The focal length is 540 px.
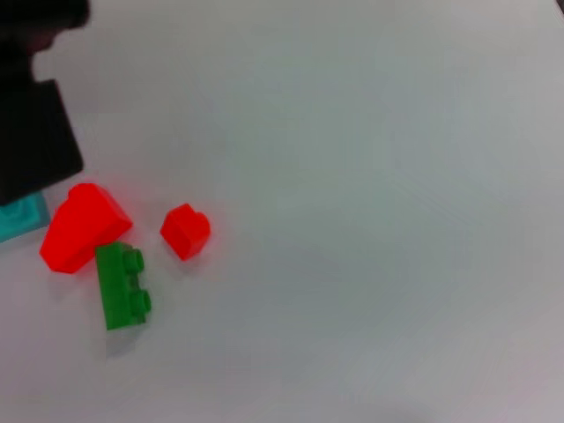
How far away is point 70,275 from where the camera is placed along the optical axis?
213mm

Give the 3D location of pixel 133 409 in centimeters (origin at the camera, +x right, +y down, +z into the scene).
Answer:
(-5.3, 7.3, 20.2)

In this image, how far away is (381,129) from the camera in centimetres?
21.0

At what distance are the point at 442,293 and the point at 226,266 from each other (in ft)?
0.268

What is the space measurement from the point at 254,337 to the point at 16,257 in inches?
3.97

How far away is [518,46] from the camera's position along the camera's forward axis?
21.1 cm

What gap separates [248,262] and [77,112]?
0.312 ft

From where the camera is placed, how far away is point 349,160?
0.687 ft

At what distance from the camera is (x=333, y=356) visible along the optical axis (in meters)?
0.198

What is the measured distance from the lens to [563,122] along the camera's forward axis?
0.205 metres

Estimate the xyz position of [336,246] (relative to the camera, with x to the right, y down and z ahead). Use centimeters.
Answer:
(2.3, 1.2, 20.5)

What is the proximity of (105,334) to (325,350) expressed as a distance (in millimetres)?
84

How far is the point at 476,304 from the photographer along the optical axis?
19.7cm

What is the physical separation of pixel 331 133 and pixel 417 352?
89 millimetres

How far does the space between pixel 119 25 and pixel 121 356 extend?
0.136 metres

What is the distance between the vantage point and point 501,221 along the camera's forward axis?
201 millimetres

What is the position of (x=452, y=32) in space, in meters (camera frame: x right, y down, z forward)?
(0.070, -0.072, 0.214)

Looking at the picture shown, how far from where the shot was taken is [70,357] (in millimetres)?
207
